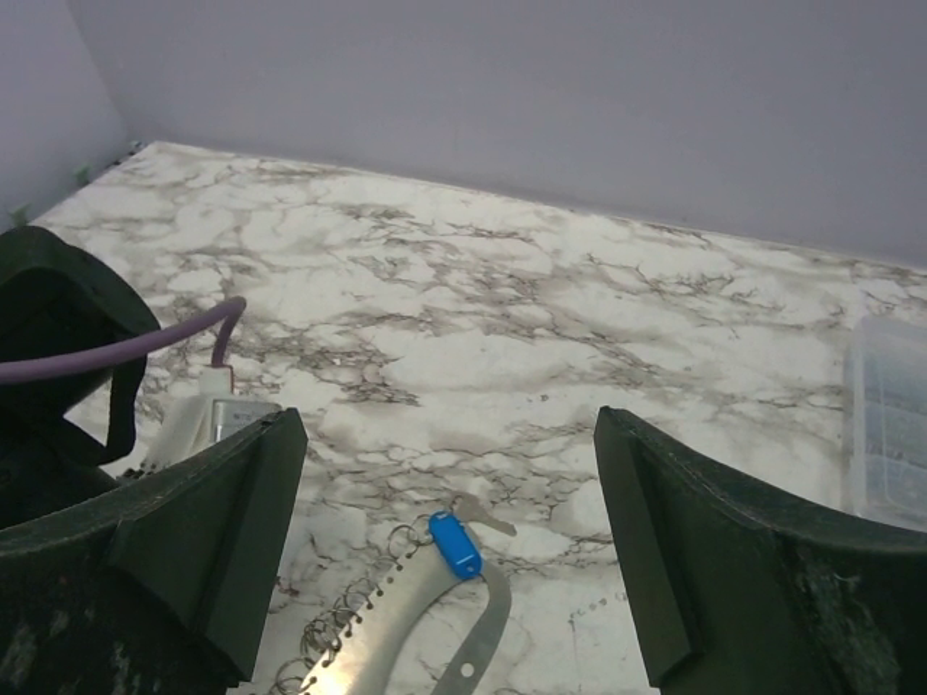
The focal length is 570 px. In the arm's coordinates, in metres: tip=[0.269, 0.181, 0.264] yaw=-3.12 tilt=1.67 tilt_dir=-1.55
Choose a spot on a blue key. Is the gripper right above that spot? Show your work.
Blue key: at (449, 535)
Spot straight below the gripper: below the image
Gap right in the image ~ -0.013 m
Gap up in the image ~ 0.092 m
Image right, in the arm's axes = (cos(yaw), sin(yaw)) = (cos(-3.12), sin(-3.12)) = (-1.000, -0.022)
Image up, in the arm's axes = (-sin(yaw), cos(yaw)) = (0.022, -1.000)
Move = gap right * image right + gap up * image up = -0.013 * (-1.000, -0.022) + 0.092 * (0.022, -1.000) = (0.015, -0.092) m
New position = tip + move = (0.269, 0.181) + (0.015, -0.092) = (0.284, 0.089) m
Length of the move = sqrt(0.015**2 + (-0.092)**2) = 0.093 m
Lined up (within 0.02 m)? 0.093 >= 0.02, so no
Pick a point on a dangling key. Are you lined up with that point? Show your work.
Dangling key: at (468, 510)
Spot straight below the gripper: below the image
Gap right in the image ~ 0.000 m
Gap up in the image ~ 0.118 m
Image right, in the arm's axes = (cos(yaw), sin(yaw)) = (cos(-3.12), sin(-3.12)) = (-1.000, -0.022)
Image up, in the arm's axes = (-sin(yaw), cos(yaw)) = (0.022, -1.000)
Move = gap right * image right + gap up * image up = 0.000 * (-1.000, -0.022) + 0.118 * (0.022, -1.000) = (0.003, -0.118) m
New position = tip + move = (0.269, 0.181) + (0.003, -0.118) = (0.272, 0.063) m
Length of the move = sqrt(0.003**2 + (-0.118)**2) = 0.118 m
Lined up (within 0.02 m)? 0.118 >= 0.02, so no
